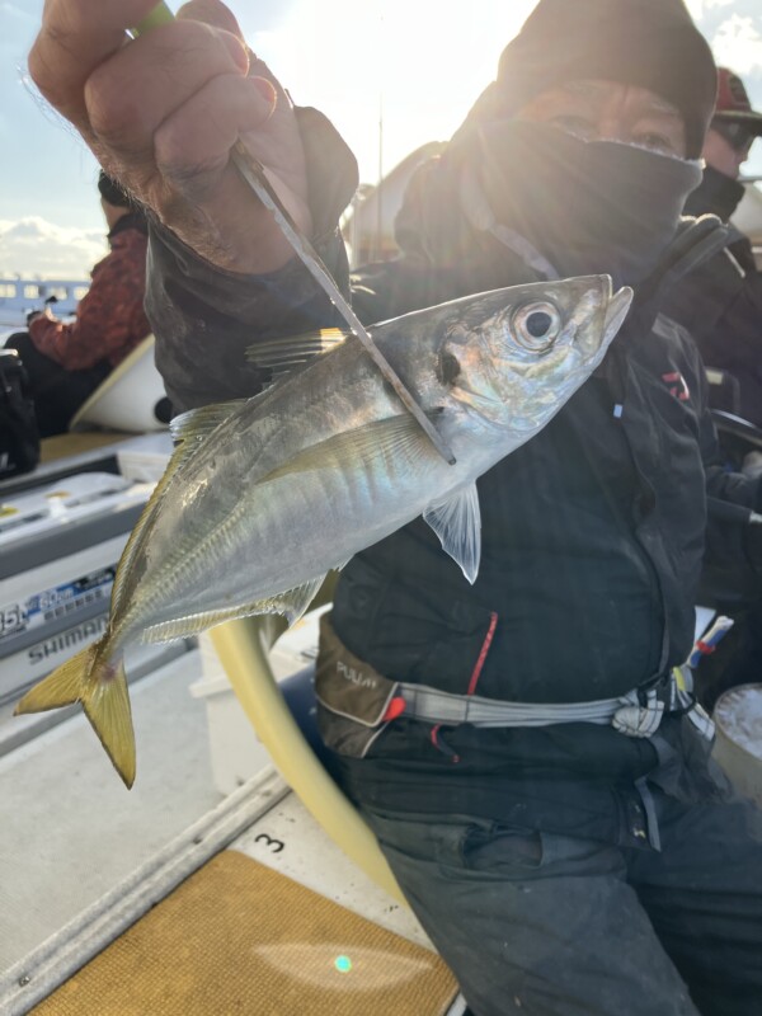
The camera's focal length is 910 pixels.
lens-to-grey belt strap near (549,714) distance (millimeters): 780
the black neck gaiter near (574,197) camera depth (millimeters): 838
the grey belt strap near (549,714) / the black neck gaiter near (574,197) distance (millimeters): 470
